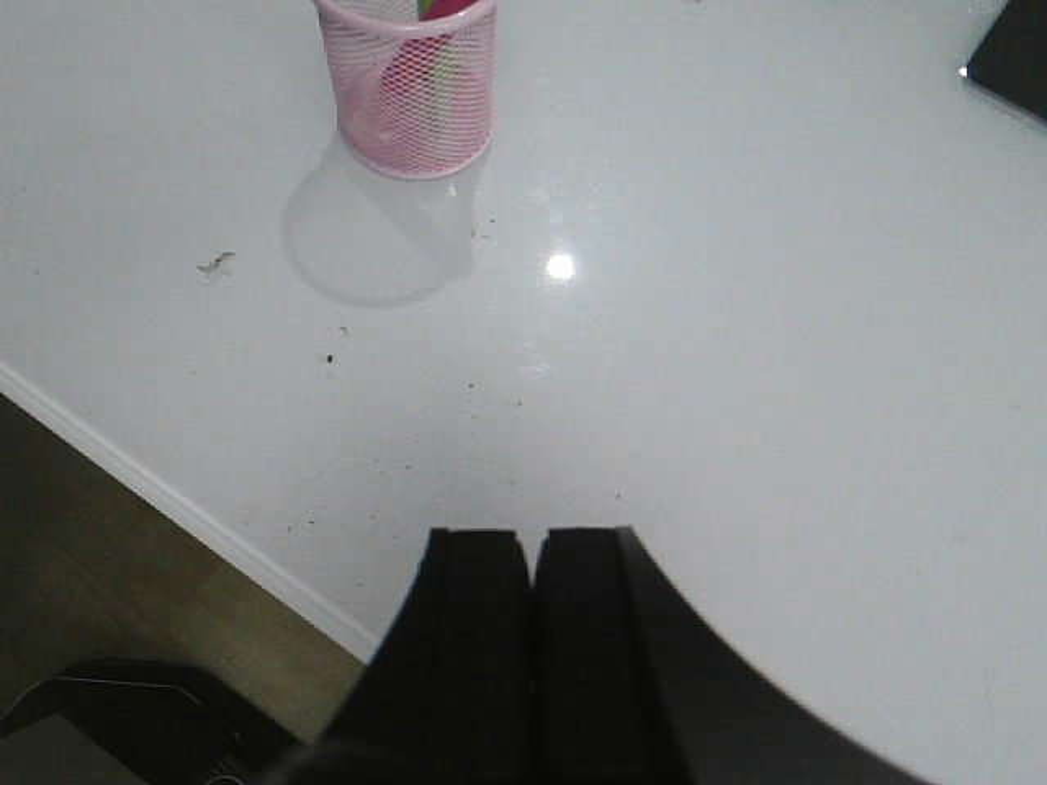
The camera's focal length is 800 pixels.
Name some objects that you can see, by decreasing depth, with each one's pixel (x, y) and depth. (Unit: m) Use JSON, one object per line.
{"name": "black rectangular object", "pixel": [1010, 62], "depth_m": 0.472}
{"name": "pink mesh cup", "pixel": [414, 100], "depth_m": 0.373}

